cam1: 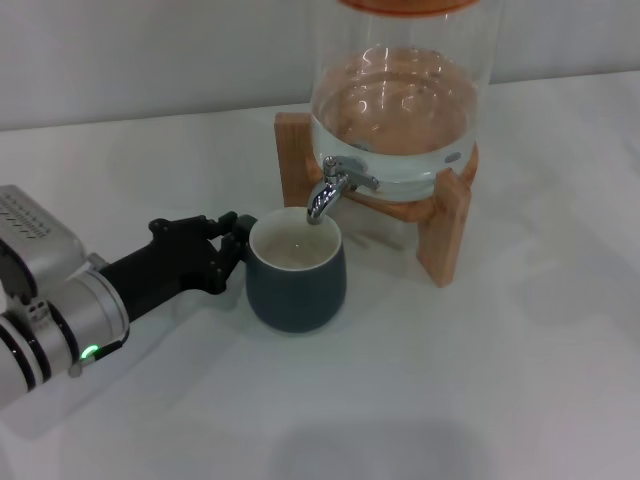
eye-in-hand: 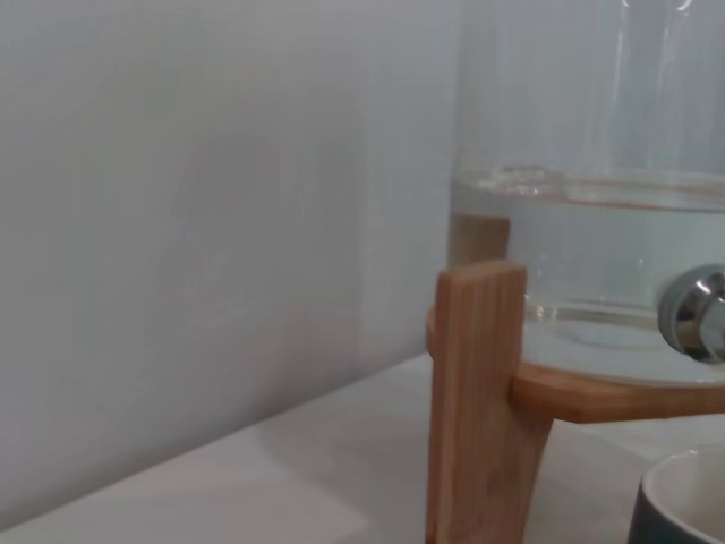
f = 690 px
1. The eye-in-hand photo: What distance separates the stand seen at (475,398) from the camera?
About 24.4 cm.
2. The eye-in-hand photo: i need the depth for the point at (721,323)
About 22.5 cm.
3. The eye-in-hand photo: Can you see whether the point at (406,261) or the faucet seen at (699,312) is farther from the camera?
The point at (406,261).
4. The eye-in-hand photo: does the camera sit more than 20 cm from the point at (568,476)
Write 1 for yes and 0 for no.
1
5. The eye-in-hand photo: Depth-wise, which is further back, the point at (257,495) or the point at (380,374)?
The point at (380,374).
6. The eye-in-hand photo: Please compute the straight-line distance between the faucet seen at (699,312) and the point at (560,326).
About 4.7 cm.
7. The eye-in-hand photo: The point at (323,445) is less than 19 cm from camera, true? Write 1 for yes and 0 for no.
0
